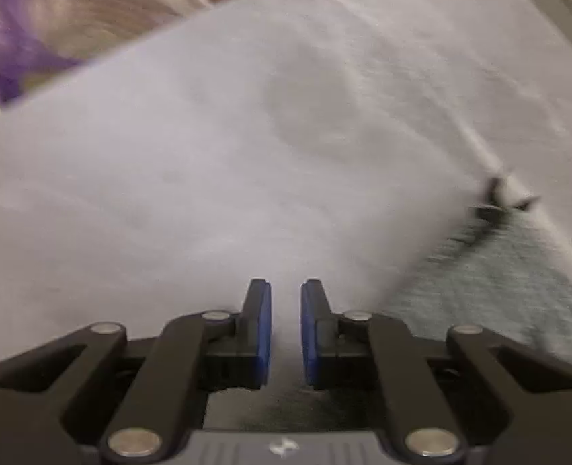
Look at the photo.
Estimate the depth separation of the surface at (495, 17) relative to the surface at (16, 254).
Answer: 267 mm.
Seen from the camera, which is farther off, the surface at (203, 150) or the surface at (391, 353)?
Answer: The surface at (203, 150).
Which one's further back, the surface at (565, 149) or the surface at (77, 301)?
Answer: The surface at (565, 149).
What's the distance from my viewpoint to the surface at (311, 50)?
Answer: 254 mm.
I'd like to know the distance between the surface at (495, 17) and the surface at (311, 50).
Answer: 261 mm.
